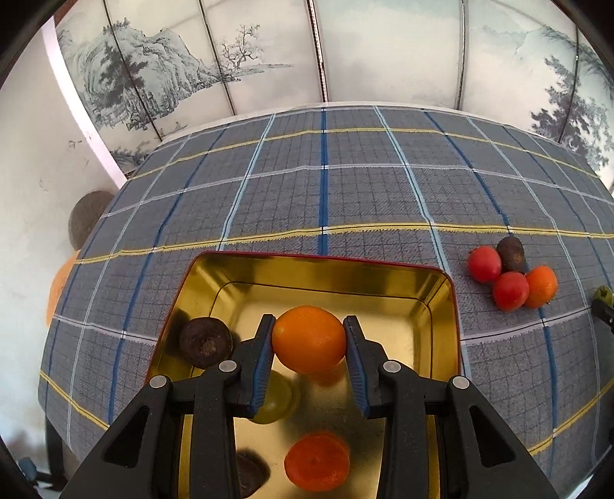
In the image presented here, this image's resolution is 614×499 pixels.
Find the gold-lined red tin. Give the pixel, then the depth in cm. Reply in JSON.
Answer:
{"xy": [318, 275], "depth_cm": 15.6}

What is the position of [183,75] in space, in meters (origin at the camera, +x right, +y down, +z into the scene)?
(-0.576, -0.853, 0.724)

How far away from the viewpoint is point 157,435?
41 mm

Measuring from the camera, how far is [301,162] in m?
0.292

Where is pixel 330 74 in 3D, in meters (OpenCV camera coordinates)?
(0.076, -0.615, 0.602)

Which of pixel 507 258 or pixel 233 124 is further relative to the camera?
pixel 233 124

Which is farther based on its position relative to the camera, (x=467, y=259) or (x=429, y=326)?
(x=467, y=259)

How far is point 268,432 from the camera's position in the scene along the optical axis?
0.418ft

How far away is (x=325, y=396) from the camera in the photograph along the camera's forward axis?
13.8cm

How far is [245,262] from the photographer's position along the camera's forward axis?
0.519 feet

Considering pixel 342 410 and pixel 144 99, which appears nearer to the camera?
pixel 342 410

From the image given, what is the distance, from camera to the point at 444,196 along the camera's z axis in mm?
225

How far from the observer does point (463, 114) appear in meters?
0.362

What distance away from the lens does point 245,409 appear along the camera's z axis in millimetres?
62

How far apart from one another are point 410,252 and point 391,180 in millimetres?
103

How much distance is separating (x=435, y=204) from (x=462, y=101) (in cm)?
75.2

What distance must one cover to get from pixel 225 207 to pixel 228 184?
4.6cm

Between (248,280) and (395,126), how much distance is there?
342 mm
